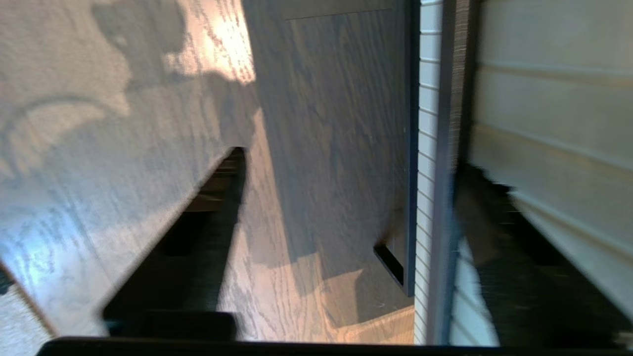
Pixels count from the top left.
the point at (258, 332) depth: 50 centimetres
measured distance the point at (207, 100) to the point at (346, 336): 46 centimetres
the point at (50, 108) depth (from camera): 31 centimetres
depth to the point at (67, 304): 39 centimetres
